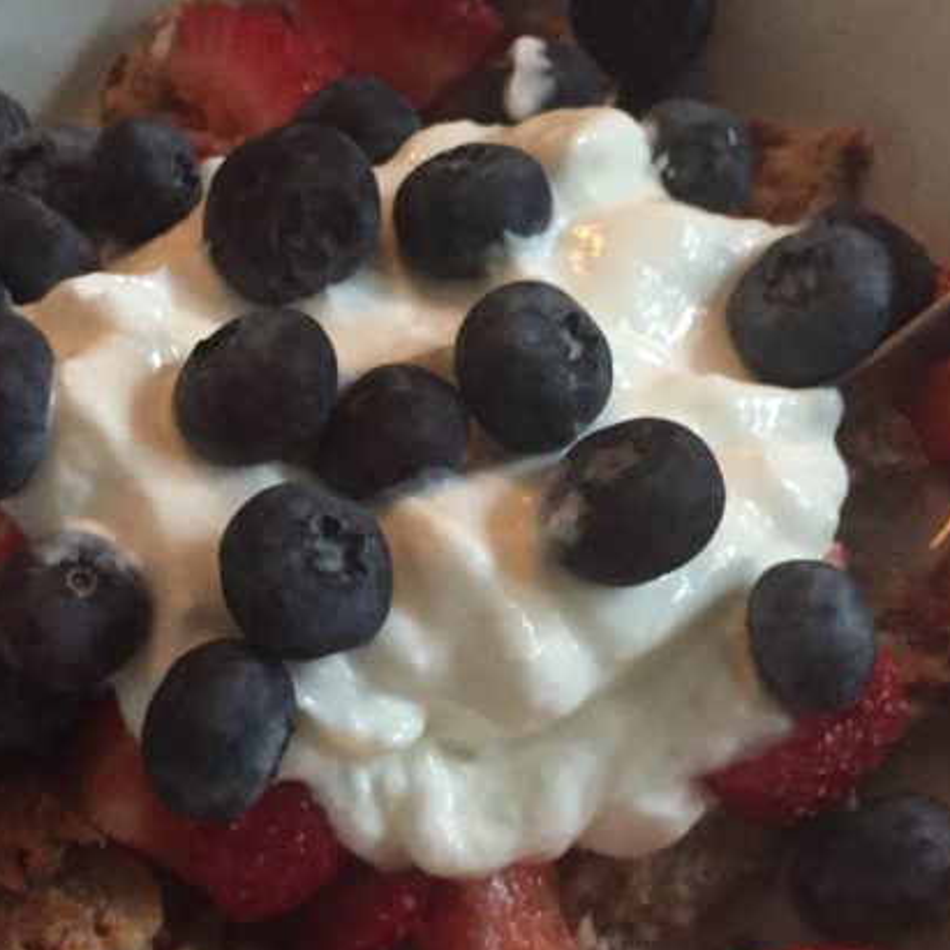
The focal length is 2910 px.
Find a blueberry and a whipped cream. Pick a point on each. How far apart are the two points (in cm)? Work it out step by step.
Blueberry: at (884, 867), depth ≈ 21.9 cm
Whipped cream: at (470, 562), depth ≈ 21.2 cm
Difference across the image ≈ 3.9 cm
Depth difference = 21.9 − 21.2 = 0.7 cm
Straight-line distance = √(difference across the image² + depth difference²) = √(3.9² + 0.7²) = 4.0 cm
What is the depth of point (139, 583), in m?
0.214
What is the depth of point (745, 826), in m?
0.231
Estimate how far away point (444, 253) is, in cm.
22.1
